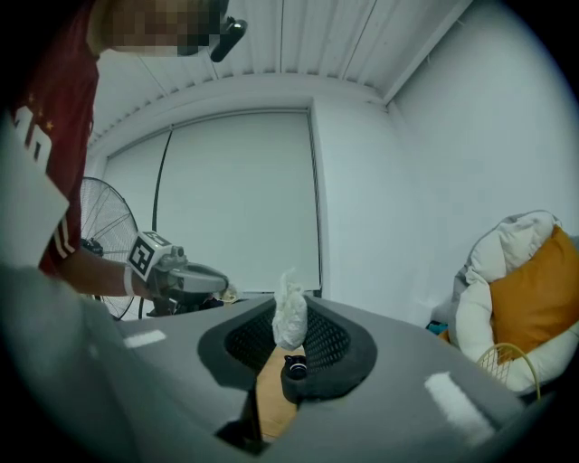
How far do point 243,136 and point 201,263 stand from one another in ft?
4.371

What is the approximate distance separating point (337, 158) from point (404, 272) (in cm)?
120.4

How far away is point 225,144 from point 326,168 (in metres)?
1.043

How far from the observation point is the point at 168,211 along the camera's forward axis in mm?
1115

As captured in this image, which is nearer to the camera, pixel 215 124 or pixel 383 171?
pixel 383 171

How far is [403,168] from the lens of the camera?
1.091m

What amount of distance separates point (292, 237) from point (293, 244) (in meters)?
0.063

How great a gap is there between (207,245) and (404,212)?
1.852 metres

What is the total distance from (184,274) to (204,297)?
0.060 meters

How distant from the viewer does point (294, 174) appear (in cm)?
121.4

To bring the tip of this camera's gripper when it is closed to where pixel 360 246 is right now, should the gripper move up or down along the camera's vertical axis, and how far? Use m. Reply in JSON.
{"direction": "down", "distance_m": 0.081}

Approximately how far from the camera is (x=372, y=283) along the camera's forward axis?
1.005 meters

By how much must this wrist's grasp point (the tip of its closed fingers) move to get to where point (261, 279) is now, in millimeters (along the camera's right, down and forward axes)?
(-262, 389, 1033)

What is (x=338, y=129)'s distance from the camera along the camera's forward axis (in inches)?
42.29

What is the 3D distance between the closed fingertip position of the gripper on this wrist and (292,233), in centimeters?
107.4

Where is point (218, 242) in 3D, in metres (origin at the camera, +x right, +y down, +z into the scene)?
(-0.656, 0.119, 1.134)

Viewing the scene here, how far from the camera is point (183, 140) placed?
3.819 ft

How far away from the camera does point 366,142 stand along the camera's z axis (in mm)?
1083

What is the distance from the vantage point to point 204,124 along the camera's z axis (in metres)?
1.191

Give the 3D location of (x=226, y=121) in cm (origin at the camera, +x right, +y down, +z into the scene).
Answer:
(-72.9, -121.2, 120.9)

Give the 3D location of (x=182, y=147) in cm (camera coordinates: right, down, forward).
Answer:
(-123.6, -92.5, 115.9)

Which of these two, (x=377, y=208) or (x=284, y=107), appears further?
(x=284, y=107)

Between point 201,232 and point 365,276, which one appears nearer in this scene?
point 365,276

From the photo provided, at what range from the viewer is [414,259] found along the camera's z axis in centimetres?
104.0

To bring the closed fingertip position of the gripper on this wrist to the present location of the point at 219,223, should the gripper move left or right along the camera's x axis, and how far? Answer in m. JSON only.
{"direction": "left", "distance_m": 0.643}
